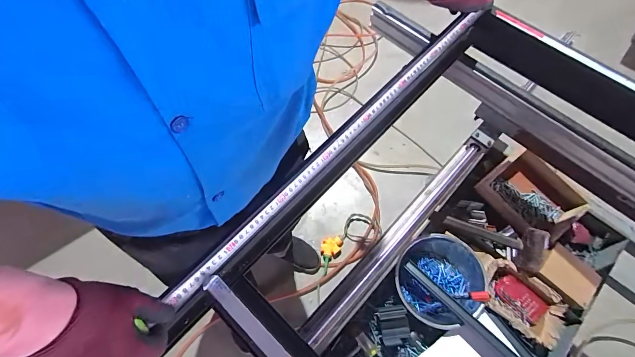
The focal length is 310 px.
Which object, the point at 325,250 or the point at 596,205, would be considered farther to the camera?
the point at 325,250

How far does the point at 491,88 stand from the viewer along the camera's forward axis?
2.231 ft

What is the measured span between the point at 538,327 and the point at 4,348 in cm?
94.4

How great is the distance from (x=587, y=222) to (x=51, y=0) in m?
1.143

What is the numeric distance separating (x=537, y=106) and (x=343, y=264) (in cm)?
96.4

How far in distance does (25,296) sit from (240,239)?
0.752 ft

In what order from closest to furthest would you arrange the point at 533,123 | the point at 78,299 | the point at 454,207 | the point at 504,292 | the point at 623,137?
the point at 78,299, the point at 623,137, the point at 533,123, the point at 504,292, the point at 454,207

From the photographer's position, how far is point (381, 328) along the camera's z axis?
711 millimetres

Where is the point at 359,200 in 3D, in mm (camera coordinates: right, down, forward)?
(204, 109, 1509)

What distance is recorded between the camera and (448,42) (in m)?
0.606

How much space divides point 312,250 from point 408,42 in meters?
0.933

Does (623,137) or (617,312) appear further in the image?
(617,312)

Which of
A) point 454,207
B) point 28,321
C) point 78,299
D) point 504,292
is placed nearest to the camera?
point 28,321

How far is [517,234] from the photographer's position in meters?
0.798

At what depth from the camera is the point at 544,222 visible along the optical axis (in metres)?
0.818

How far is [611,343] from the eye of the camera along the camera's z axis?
119.8cm

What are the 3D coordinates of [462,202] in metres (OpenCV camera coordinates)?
(0.419, 0.071, 0.895)

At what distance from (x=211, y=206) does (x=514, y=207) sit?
79.7 centimetres

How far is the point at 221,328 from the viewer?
4.137 feet

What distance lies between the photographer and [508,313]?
2.378 feet

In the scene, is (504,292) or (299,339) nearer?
(299,339)

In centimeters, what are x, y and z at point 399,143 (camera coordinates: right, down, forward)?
(42.0, -17.8, 159.8)

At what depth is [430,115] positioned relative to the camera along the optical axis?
1496 millimetres
